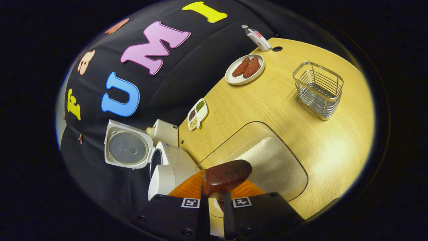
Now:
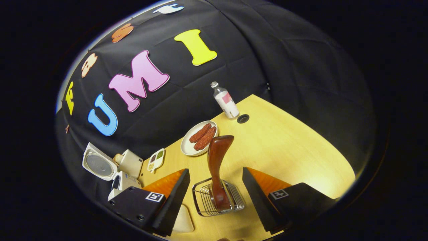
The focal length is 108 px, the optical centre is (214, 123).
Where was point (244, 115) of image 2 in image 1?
[277, 47]
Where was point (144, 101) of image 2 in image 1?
[167, 59]
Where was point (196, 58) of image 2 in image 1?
[210, 18]
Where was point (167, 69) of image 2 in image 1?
[185, 28]
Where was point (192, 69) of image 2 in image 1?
[210, 25]
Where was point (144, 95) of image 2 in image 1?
[166, 53]
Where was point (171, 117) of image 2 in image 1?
[200, 68]
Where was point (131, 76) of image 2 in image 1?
[146, 42]
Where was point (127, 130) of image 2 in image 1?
[152, 98]
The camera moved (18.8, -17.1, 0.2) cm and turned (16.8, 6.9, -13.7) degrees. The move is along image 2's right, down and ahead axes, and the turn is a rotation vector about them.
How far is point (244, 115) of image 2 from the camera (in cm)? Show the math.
In image 1: (277, 47)
Lens distortion: too large to triangulate
Depth by eye ≈ 44.0 cm
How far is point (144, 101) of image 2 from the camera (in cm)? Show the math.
In image 1: (167, 59)
Lens distortion: too large to triangulate
Depth by eye ≈ 54.0 cm
